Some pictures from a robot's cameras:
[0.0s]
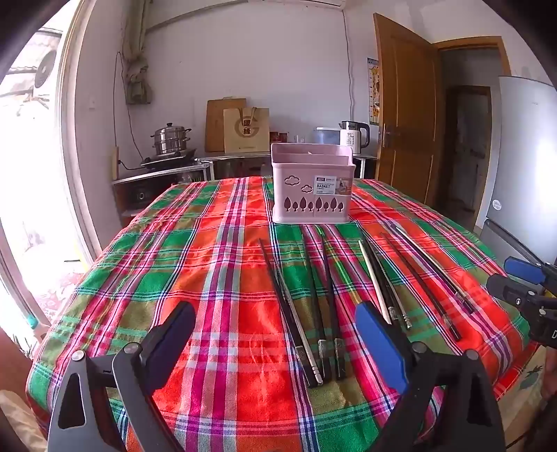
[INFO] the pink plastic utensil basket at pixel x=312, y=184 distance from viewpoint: 0.354 metres
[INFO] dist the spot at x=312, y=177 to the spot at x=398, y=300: 0.238 metres
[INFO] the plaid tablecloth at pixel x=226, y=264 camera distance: 0.274 metres
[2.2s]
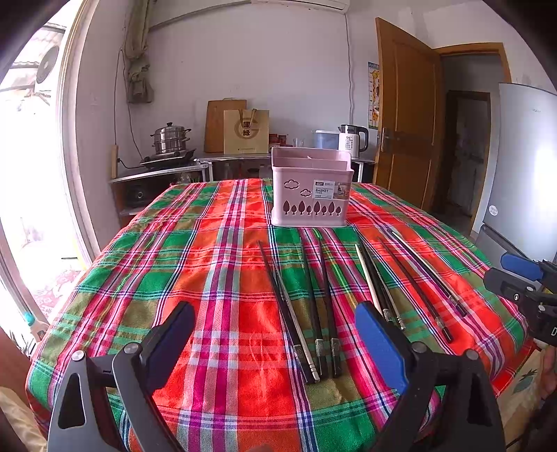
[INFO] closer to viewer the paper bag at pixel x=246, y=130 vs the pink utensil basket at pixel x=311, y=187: The pink utensil basket
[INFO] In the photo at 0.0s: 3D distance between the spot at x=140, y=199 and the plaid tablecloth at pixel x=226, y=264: 1.428 metres
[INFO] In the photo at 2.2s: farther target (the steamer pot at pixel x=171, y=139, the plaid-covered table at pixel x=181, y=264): The steamer pot
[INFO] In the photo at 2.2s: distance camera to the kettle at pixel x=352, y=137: 1.215 metres
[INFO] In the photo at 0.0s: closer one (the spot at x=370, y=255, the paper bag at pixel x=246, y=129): The spot at x=370, y=255
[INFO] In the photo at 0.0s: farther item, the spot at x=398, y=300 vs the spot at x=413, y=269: The spot at x=413, y=269
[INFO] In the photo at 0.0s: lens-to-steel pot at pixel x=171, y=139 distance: 1.202 metres
